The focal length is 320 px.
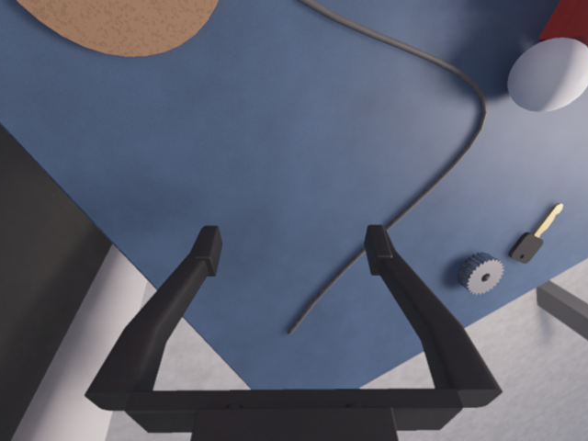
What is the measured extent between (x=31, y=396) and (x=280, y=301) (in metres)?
0.457

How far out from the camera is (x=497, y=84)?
0.203m

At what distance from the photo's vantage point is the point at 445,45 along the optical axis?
0.604 feet

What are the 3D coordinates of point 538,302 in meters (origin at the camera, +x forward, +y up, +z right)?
(1.567, -0.410, 1.214)

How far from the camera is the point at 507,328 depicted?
1620mm

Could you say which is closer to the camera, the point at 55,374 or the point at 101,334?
the point at 55,374

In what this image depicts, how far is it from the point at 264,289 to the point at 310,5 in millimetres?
173

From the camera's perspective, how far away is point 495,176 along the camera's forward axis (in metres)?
0.235

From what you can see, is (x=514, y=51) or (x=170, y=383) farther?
(x=170, y=383)

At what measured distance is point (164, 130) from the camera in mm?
165

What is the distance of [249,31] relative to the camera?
15.6cm

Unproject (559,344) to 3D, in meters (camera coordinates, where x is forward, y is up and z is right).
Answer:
(1.822, -0.715, 1.529)

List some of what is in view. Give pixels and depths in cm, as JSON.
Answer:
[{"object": "gear", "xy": [480, 273], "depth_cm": 25.8}, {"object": "key", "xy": [533, 239], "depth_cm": 27.0}, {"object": "ball", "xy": [550, 74], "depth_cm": 17.2}]

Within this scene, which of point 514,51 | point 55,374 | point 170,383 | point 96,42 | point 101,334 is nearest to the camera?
point 96,42

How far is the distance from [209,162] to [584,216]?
0.324 m

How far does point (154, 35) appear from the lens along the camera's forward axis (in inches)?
5.68

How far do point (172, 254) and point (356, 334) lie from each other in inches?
6.57

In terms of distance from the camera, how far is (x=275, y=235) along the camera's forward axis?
0.209m
